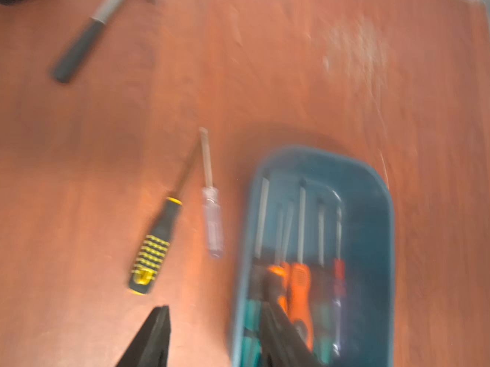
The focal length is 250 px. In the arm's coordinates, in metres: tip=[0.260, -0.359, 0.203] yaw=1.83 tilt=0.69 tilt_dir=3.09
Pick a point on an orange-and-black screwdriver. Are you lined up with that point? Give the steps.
Orange-and-black screwdriver: at (300, 278)
Where the gripper would land, going straight down: (177, 248)
Error right in the picture ≈ 0.137 m
Error up in the picture ≈ -0.032 m
Picture right, in the arm's axes = (cos(yaw), sin(yaw)) = (cos(1.83), sin(1.83)) = (-0.256, 0.967)
Picture up, in the arm's axes = (-sin(yaw), cos(yaw)) = (-0.967, -0.256)
Move = error right * picture right + error up * picture up = 0.137 * (-0.256, 0.967) + (-0.032) * (-0.967, -0.256) = (-0.004, 0.141) m
Goal = tip + move = (0.260, -0.359) + (-0.004, 0.141) = (0.256, -0.218) m
Distance to move = sqrt((-0.004)^2 + 0.141^2) = 0.141 m
Lined up (within 0.02 m)? 0.141 >= 0.02, so no
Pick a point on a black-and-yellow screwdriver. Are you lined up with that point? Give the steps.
Black-and-yellow screwdriver: at (157, 241)
Where the gripper would land, going straight down: (177, 248)
Error right in the picture ≈ -0.022 m
Error up in the picture ≈ 0.009 m
Picture right, in the arm's axes = (cos(yaw), sin(yaw)) = (cos(1.83), sin(1.83)) = (-0.256, 0.967)
Picture up, in the arm's axes = (-sin(yaw), cos(yaw)) = (-0.967, -0.256)
Move = error right * picture right + error up * picture up = -0.022 * (-0.256, 0.967) + 0.009 * (-0.967, -0.256) = (-0.003, -0.024) m
Goal = tip + move = (0.260, -0.359) + (-0.003, -0.024) = (0.257, -0.383) m
Distance to move = sqrt((-0.003)^2 + (-0.024)^2) = 0.024 m
Lined up (within 0.02 m)? 0.024 >= 0.02, so no
